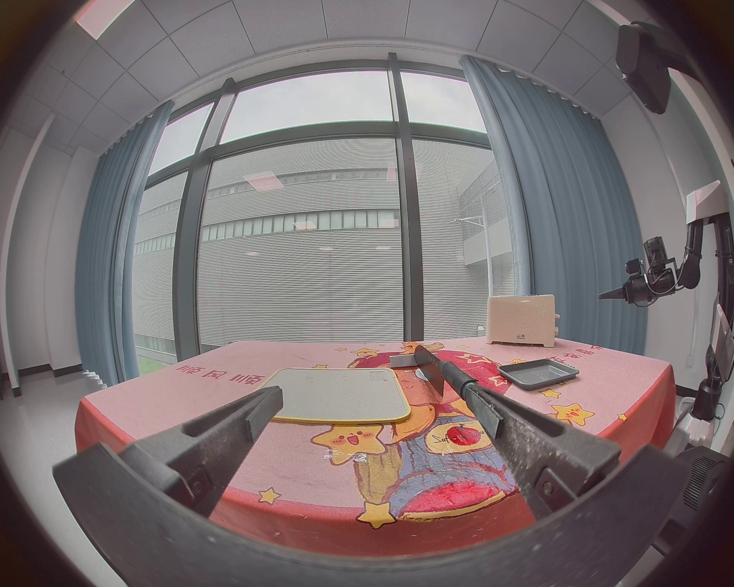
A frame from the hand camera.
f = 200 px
**From this vantage point, how far off is the spot at (342,432), in inches?**
8.4

**i need the depth for the spot at (312,230)
(Unit: inches)**
43.5

**What distance separates the spot at (458,161) from the camera, in inches?**
43.0

**What's the distance to the spot at (314,276) from the camera position, in inches?**
43.2

**The spot at (307,454) is how far from the camera, in inches?**
6.7

**Distance of the spot at (359,424) from the lens, in inches?**
9.0

**If you stretched a string from the spot at (359,424) straight to the spot at (307,454), how long would it be, in inches?**
3.1

